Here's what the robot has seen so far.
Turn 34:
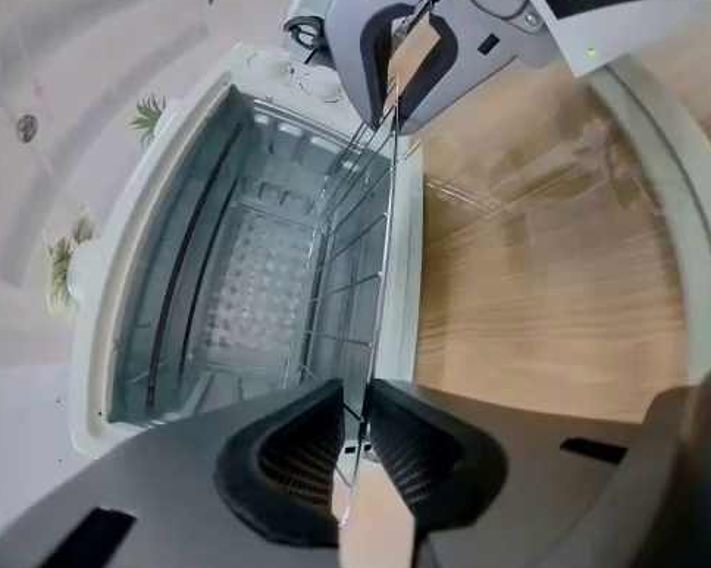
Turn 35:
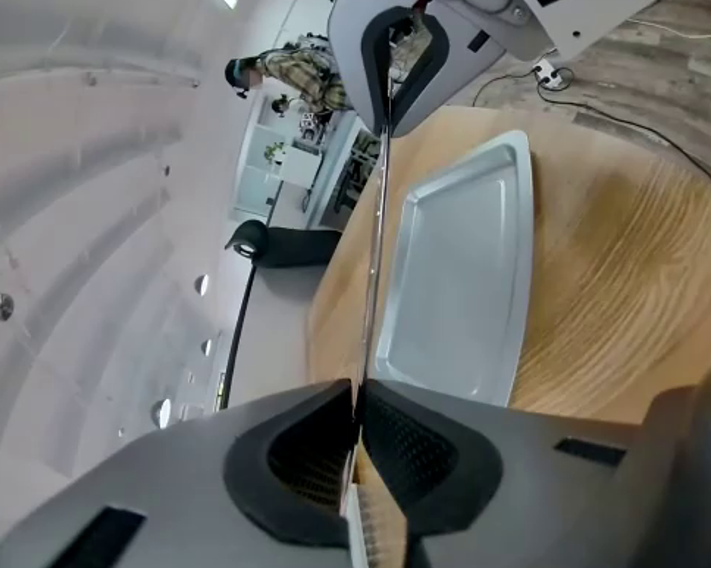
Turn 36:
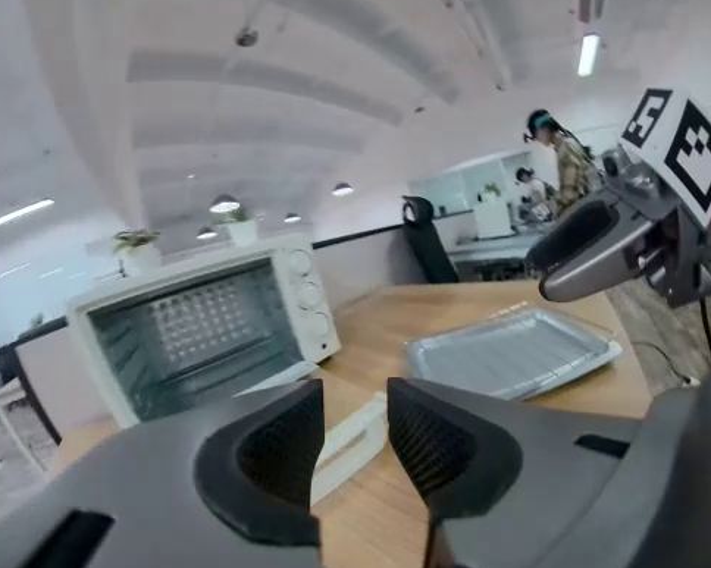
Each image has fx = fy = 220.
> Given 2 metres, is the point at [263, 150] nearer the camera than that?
no
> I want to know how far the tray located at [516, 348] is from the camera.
0.319 metres
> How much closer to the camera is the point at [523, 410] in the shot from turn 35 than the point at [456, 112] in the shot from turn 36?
3.685 metres
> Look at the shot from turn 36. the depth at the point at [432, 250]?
1.112 metres
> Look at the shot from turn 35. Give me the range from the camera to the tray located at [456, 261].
0.236 metres
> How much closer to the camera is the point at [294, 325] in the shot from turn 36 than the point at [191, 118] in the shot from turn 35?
2.712 metres
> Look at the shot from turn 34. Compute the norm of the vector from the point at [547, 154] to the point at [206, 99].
0.294 metres
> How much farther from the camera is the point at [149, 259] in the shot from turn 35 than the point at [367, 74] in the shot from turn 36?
0.809 metres
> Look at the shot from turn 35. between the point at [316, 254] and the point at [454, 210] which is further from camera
the point at [316, 254]
